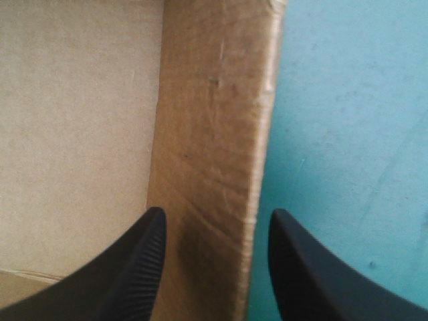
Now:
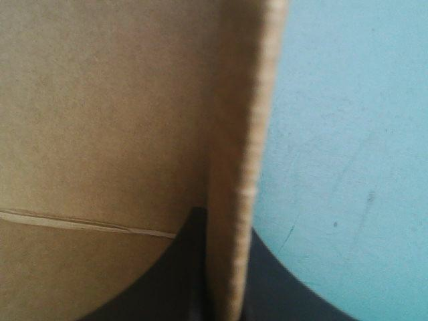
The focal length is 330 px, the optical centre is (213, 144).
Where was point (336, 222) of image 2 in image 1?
[369, 261]
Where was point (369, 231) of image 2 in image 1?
[424, 272]
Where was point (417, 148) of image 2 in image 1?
out of view
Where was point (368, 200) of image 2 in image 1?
[421, 224]
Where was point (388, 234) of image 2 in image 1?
out of view
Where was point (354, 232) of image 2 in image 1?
[399, 275]
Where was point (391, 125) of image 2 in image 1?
out of view
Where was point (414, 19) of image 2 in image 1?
out of view
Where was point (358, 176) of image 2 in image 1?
[401, 189]
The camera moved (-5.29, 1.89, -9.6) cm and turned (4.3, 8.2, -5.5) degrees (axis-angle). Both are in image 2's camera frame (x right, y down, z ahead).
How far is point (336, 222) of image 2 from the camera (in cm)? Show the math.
Same point in image 1: (369, 261)
Lens distortion: small
Without the rotation = (369, 261) rotated by (-4.3, -8.2, 5.5) degrees = (306, 295)
Parallax in y = 295 - 222 = 73 px
Pixels from centre = 295 - 144 = 151 px
Depth = (focal length · move down - pixels from centre · move ahead) / parallax = (330 · 1.89 - 151 · (-9.6)) / 73 = (623.7 - (-1449.6)) / 73 = 2073.3 / 73 = 28.4 cm
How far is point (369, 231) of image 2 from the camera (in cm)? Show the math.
Same point in image 1: (424, 272)
Lens distortion: small
Without the rotation = (424, 272) rotated by (-4.3, -8.2, 5.5) degrees = (355, 307)
Parallax in y = 307 - 231 = 76 px
Pixels from centre = 307 - 144 = 163 px
Depth = (focal length · move down - pixels from centre · move ahead) / parallax = (330 · 1.89 - 163 · (-9.6)) / 76 = (623.7 - (-1564.8)) / 76 = 2188.5 / 76 = 28.8 cm
